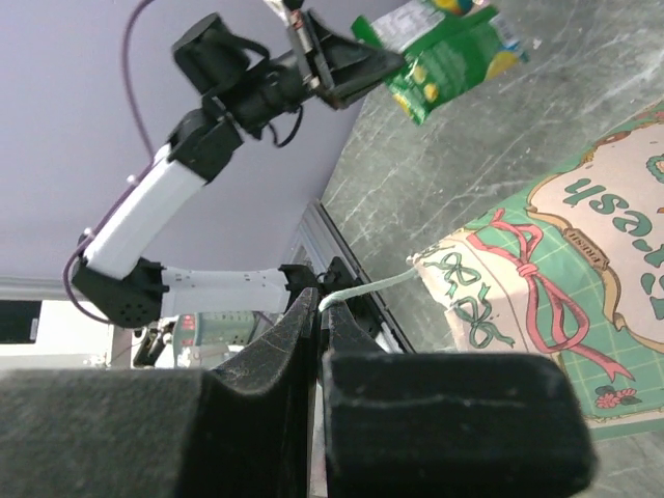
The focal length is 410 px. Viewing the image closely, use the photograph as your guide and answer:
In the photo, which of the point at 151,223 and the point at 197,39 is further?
the point at 151,223

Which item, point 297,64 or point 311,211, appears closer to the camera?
point 297,64

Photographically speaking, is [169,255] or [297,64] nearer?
[297,64]

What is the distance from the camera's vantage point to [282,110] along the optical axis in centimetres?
48.4

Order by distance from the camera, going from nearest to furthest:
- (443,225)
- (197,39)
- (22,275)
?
(197,39) < (443,225) < (22,275)

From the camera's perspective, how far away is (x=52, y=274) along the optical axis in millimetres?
839

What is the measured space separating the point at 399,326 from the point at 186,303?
1.081ft

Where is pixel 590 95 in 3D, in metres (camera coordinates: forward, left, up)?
(0.438, -0.272, 0.163)

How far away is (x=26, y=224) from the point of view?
0.757 m

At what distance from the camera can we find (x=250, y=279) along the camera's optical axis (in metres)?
0.642

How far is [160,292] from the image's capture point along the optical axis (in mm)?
562

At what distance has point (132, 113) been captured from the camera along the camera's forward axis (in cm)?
70.5

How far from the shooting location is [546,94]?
1.588ft

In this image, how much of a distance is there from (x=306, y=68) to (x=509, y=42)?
217 millimetres

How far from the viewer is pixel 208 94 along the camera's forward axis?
454mm

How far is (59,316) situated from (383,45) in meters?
3.261

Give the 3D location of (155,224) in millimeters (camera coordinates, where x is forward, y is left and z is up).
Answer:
(507, 231, 27)

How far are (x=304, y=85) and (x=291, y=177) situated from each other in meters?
0.458

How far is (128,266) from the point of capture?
0.521 meters

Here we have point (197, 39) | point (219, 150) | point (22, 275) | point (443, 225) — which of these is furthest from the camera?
point (22, 275)

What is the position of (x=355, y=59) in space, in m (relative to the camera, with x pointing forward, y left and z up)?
(0.436, -0.017, 0.200)

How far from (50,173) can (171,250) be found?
275 mm

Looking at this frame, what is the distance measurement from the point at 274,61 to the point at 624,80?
37.1cm
